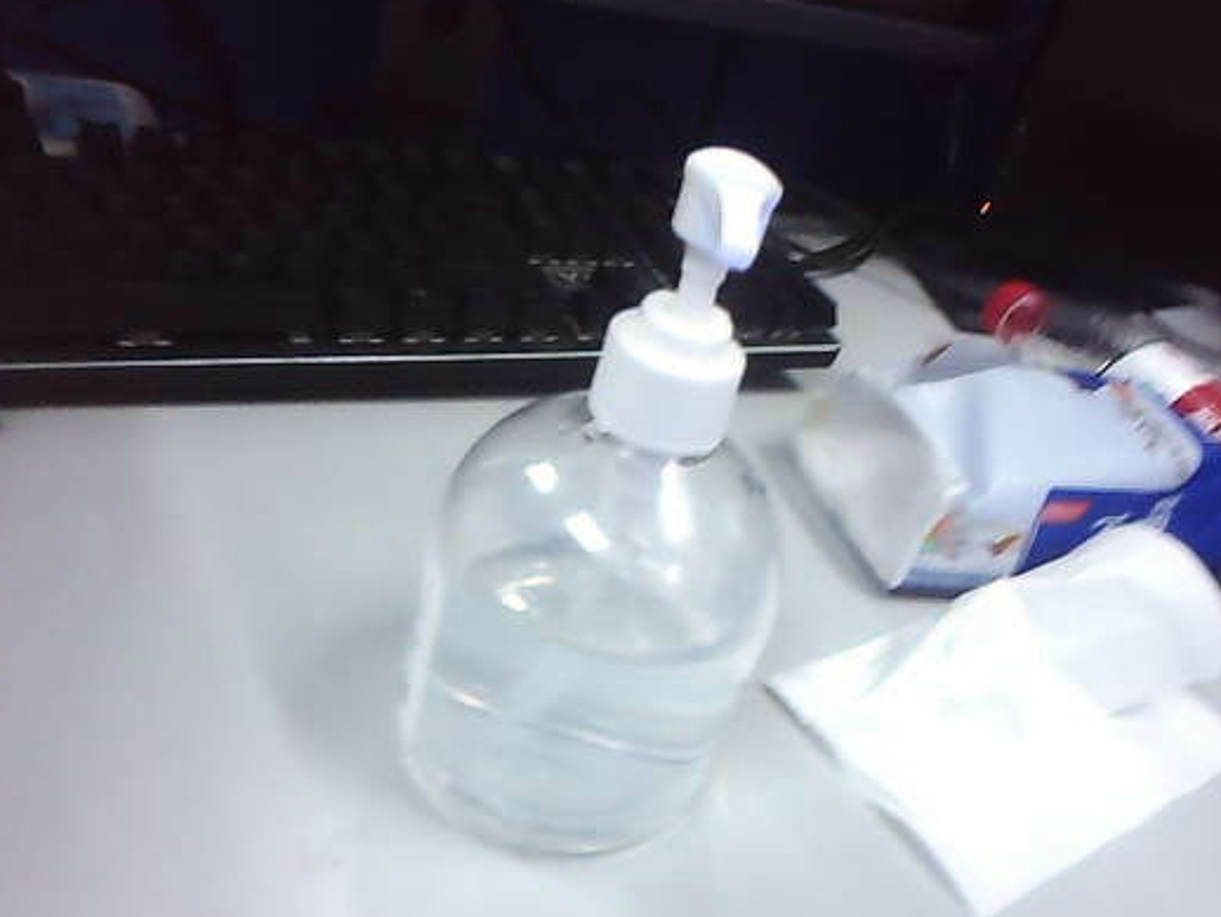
Someone faces the lens and wants the white tissue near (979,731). Starting from the bottle near (602,562), which way should they reach, their right or left? left
Would light from a torch held at the white tissue have to travel right or left across the picture to reach the bottle near (602,562)? left
Making a collage where they overlap and the real depth order is kept, which of the bottle near (602,562) or the white tissue goes in front? the bottle
